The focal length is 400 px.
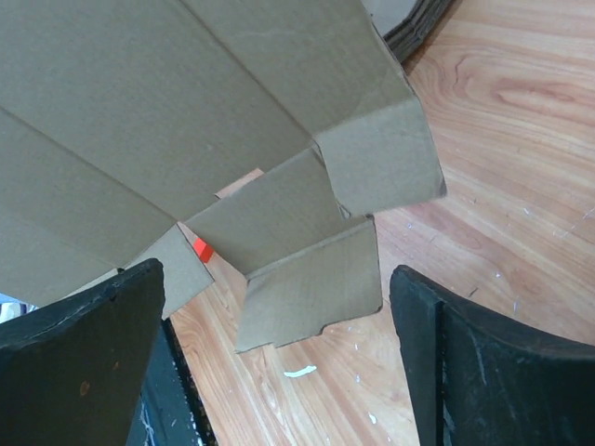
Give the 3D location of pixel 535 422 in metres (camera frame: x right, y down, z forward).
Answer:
(0.036, 0.030, 0.061)

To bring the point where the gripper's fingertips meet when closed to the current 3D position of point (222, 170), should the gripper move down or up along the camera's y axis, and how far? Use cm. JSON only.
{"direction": "up", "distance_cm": 4.2}

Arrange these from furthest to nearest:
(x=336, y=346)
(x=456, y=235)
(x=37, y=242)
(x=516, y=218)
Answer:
(x=336, y=346) > (x=456, y=235) > (x=516, y=218) > (x=37, y=242)

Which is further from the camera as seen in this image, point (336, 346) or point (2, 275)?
point (336, 346)

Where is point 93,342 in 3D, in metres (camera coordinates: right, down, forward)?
(-0.050, 0.029, 0.096)

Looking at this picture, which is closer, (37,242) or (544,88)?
(37,242)

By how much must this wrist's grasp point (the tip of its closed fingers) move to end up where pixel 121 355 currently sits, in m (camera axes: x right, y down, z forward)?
(-0.041, 0.020, -0.039)

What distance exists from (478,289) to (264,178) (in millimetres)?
144

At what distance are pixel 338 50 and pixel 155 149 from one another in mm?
89

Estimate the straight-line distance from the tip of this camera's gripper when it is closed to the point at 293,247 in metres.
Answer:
0.072

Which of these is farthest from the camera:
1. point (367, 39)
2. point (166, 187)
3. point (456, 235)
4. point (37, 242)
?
point (456, 235)

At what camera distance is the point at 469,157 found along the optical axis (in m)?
0.265

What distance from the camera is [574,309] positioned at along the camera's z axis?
7.89 inches

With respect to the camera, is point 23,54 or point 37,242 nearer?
point 23,54

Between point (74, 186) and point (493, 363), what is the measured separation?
18.3cm

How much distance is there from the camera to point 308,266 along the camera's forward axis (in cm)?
21.5

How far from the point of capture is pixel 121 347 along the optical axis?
110mm

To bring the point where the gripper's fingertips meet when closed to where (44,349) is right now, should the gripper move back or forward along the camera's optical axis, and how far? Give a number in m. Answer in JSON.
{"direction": "back", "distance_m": 0.072}

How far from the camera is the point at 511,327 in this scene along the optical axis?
0.084m

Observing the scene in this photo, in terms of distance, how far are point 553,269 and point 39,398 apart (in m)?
0.231

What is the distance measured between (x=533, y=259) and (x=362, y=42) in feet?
0.522

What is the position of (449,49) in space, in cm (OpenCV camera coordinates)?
(11.6, -13.3, 30.4)

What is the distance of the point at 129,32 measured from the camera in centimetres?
13.7

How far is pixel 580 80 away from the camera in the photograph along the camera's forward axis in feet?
0.758

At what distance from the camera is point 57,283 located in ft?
0.800

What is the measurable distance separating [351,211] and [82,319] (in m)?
0.115

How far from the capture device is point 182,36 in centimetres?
13.8
